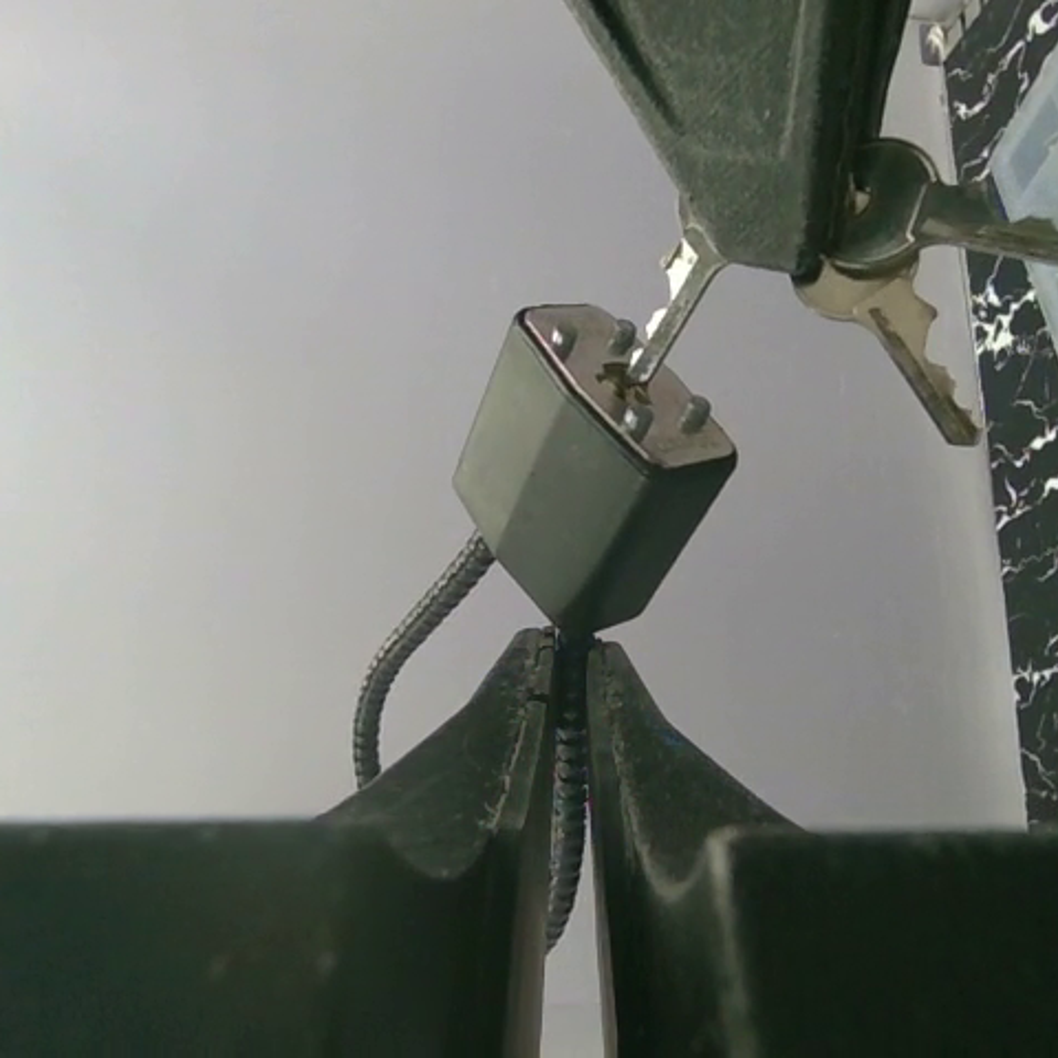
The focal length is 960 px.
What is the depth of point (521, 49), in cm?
76.2
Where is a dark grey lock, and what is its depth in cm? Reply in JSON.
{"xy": [598, 457], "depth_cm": 11.7}
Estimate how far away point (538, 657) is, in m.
0.128
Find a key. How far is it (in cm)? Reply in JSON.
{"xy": [878, 303], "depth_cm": 10.8}
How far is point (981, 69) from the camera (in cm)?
72.4
